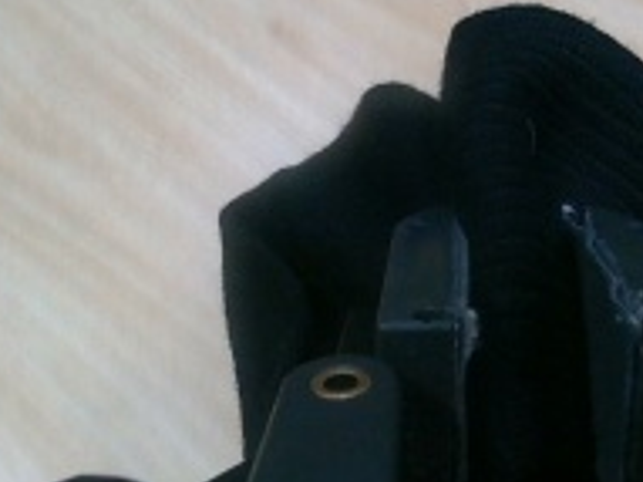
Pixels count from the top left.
The camera sees the bunched black knitted fabric sock at (577, 156) at a depth of 98 mm.
The picture puts the surface at (203, 187) at a depth of 247 mm.
distance from the bunched black knitted fabric sock at (577, 156) to the surface at (334, 92) is roughly 174 mm
